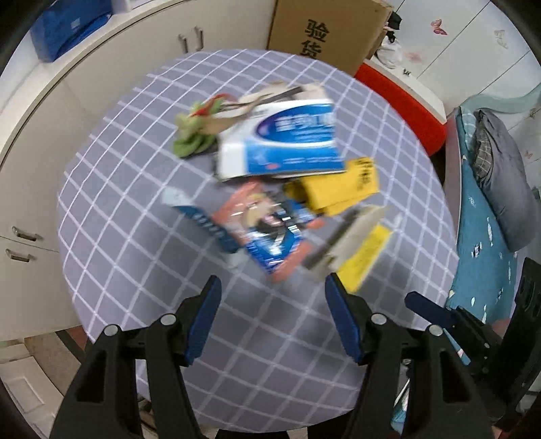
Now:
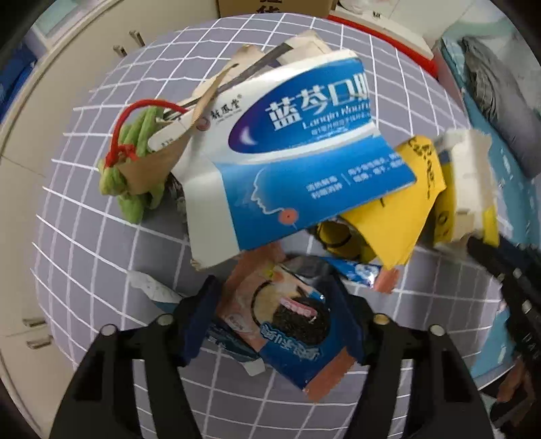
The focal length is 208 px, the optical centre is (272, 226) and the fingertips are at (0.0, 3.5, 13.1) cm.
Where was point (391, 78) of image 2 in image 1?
[371, 123]
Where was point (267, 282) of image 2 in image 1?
[254, 203]
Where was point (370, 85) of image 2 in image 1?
[350, 124]
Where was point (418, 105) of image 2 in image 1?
[385, 145]
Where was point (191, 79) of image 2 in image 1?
[240, 89]
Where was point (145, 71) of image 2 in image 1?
[209, 71]
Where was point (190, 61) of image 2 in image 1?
[242, 77]
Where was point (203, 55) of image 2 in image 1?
[251, 76]
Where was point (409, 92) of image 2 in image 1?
[382, 135]
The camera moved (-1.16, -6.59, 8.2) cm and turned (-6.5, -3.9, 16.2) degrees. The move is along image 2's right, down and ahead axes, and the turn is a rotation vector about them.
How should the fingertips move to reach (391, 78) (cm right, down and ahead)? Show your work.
In image 1: (371, 123)
Lens distortion: too large to triangulate
Depth by eye: about 15.2 cm
Right of the camera: about 12.7 cm
Down from the camera: about -15.8 cm
Offset = (right, down, depth) - fingertips = (12.7, -15.8, 15.2) - (0.0, 3.5, 13.1) = (12.7, -19.3, 2.1) cm
If I closed now, would that point be between the fingertips? no
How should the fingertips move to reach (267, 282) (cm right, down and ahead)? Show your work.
In image 1: (254, 203)
Lens distortion: small
Without the rotation = (254, 203) rotated by (6.5, 3.9, -16.2) degrees = (259, 183)
Parallax in y = 183 - 282 = -99 px
Pixels from centre = 183 - 226 = -43 px
Depth = (focal length * move down - pixels from centre * move ahead) / parallax = (208 * (-6.59) - (-43) * 8.2) / (-99) = (-1370.72 - (-352.6)) / (-99) = -1018.12 / (-99) = 10.3 cm
Right of the camera = (x - centre x) * depth / focal length = (267 - 272) * 10.3 / 208 = -0.2 cm
Down from the camera = (y - centre y) * depth / focal length = (282 - 226) * 10.3 / 208 = 2.8 cm
Offset = (right, down, depth) - fingertips = (-0.2, 2.8, 10.3) - (0.0, 3.5, 13.1) = (-0.2, -0.7, -2.8) cm
If I closed now, would that point be between the fingertips? maybe
